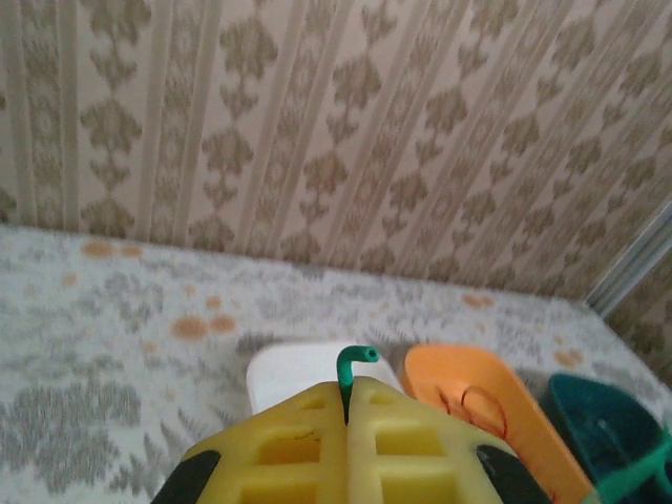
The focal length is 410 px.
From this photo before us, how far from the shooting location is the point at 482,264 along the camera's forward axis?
786 mm

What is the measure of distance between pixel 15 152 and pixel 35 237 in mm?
107

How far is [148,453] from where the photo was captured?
0.364m

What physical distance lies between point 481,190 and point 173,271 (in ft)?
1.631

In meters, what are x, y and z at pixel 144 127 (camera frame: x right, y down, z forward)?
(-0.244, -0.156, 0.508)

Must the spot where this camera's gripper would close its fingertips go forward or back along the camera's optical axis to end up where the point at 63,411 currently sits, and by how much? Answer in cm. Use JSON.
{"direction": "forward", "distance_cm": 27.5}

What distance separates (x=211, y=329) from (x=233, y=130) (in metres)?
0.257

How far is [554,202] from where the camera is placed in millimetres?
732

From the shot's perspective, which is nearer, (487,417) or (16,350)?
(16,350)

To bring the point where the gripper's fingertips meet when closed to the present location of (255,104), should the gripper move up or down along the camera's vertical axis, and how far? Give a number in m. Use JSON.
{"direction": "up", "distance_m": 0.223}

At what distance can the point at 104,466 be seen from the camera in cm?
34.4

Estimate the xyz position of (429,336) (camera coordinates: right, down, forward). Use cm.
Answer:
(14.0, 12.9, 63.2)

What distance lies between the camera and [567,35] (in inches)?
21.76

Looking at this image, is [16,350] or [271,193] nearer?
[16,350]

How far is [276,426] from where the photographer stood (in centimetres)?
7.1

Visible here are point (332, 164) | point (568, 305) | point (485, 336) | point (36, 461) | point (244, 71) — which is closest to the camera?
point (36, 461)

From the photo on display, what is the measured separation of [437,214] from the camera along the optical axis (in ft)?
2.263

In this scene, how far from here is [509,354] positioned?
663mm

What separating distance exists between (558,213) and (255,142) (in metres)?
0.559

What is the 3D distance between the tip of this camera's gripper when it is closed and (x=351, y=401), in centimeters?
1.6

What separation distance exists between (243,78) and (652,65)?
602 millimetres

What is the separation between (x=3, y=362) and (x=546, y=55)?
0.738 m

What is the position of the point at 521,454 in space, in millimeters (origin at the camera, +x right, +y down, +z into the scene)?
(218, 242, 486)

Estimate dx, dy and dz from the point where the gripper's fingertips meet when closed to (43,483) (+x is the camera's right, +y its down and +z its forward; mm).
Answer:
(-236, 148, 227)

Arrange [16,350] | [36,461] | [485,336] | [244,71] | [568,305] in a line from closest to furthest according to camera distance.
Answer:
1. [36,461]
2. [16,350]
3. [244,71]
4. [485,336]
5. [568,305]

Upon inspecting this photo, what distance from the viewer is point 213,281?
57.1 centimetres

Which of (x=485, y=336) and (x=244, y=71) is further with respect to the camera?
(x=485, y=336)
